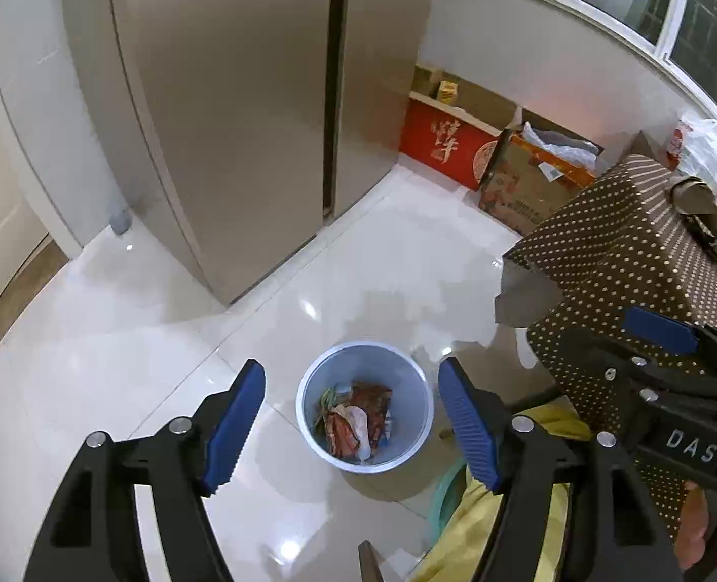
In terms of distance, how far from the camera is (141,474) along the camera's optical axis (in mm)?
60

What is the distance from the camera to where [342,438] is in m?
0.625

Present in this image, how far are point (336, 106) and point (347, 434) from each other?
0.781 m

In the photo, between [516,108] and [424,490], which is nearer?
[424,490]

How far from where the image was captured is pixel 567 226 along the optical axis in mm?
348

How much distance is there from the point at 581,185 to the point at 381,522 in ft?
4.017

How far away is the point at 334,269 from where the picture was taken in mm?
979

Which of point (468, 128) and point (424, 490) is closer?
point (424, 490)

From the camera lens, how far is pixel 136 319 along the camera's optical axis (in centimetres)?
80.8

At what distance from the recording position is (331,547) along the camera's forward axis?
22.12 inches

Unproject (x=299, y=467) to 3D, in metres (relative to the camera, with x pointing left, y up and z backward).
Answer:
(0.142, -0.431, -0.666)

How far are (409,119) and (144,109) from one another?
1.093 metres

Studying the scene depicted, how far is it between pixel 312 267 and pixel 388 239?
283 millimetres

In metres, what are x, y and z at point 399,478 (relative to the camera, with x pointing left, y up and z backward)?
(-0.103, -0.463, -0.672)

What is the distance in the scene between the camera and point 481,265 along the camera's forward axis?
1.049 metres

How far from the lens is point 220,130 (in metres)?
0.473

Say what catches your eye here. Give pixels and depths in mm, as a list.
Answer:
- blue wastebasket [412, 400]: 597 mm

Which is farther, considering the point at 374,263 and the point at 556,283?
the point at 374,263
